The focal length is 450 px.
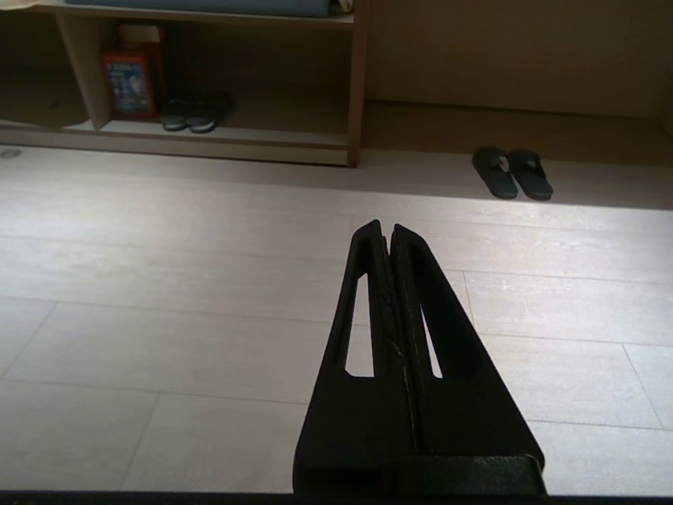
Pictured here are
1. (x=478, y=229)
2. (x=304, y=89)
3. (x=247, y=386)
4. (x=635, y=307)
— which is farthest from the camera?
(x=304, y=89)

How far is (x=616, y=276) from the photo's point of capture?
108.5 centimetres

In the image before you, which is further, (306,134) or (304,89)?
(304,89)

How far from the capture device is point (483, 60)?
5.525 feet

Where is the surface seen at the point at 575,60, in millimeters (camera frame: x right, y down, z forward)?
(895, -718, 1650)

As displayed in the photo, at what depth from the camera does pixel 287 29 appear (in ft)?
5.419

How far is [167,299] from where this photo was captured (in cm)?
100.5

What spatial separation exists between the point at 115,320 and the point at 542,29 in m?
1.663

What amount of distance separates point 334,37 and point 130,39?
687 mm

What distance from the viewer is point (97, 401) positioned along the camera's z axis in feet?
2.672

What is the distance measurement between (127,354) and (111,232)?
411 mm

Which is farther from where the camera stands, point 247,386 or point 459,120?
point 459,120

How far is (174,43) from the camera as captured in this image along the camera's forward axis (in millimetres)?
1724

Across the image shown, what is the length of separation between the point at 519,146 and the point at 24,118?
1652 mm

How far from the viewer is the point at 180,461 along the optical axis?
29.01 inches

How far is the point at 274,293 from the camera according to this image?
1026mm

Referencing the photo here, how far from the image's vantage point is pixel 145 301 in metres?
0.996

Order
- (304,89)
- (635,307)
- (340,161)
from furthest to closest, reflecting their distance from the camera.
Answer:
(304,89), (340,161), (635,307)

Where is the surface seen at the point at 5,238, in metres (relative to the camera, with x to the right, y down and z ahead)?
(-0.823, -0.036, 1.144)

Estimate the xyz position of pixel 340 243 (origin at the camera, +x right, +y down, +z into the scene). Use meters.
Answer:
(0.010, -0.023, 1.138)

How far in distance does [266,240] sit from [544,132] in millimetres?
1136

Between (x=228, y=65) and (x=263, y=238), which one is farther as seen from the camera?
(x=228, y=65)

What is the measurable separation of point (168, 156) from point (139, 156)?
0.302ft
